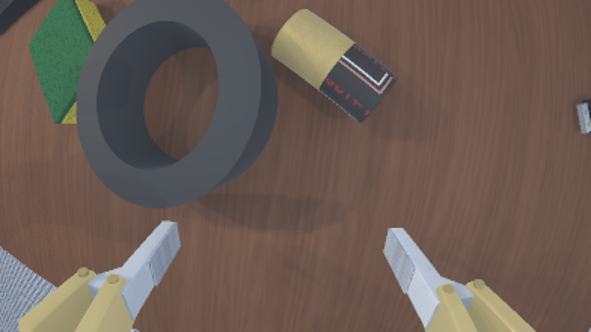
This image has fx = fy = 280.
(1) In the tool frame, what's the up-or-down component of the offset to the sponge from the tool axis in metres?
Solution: 0.108 metres up
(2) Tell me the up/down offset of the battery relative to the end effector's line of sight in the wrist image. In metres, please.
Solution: 0.082 metres up
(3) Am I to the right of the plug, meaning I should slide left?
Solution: no
